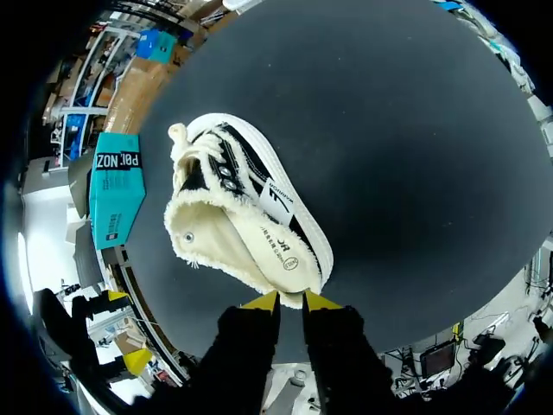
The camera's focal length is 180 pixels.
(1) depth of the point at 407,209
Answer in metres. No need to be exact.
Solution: 0.15 metres
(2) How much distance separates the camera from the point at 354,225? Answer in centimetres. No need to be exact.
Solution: 18 centimetres
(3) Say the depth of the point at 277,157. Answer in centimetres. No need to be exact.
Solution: 20 centimetres
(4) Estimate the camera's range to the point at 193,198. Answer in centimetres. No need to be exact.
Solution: 11 centimetres
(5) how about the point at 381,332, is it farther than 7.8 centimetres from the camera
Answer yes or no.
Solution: yes
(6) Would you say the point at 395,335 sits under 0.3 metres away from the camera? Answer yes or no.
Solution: yes
